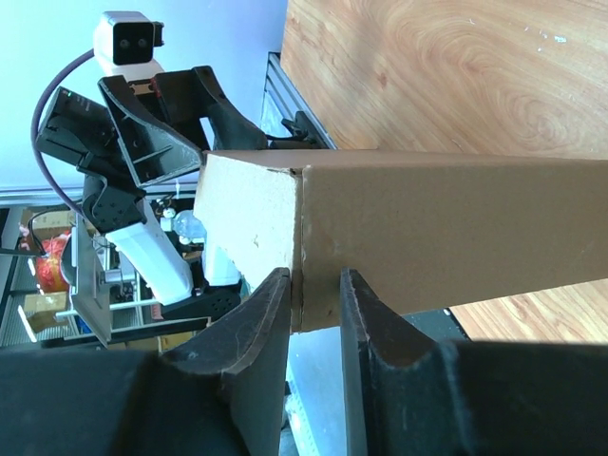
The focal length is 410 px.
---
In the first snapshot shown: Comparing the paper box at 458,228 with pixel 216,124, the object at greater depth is pixel 216,124.
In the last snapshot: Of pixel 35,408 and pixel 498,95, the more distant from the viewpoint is pixel 498,95.
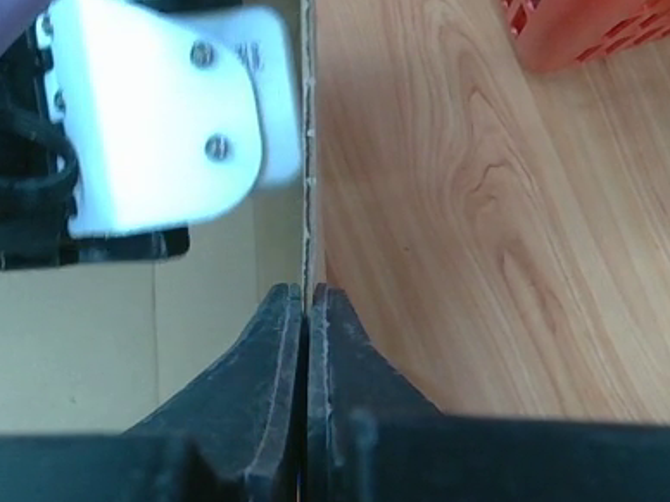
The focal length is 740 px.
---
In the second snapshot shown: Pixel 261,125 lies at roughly 16.3 cm from the camera.
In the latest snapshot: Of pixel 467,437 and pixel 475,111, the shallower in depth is pixel 467,437.
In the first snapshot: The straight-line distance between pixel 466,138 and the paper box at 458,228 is 17.7 cm.
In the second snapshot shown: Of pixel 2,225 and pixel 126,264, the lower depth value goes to pixel 2,225.
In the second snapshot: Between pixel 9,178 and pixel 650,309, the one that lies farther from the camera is pixel 650,309.
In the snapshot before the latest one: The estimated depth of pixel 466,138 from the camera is 30.8 cm.
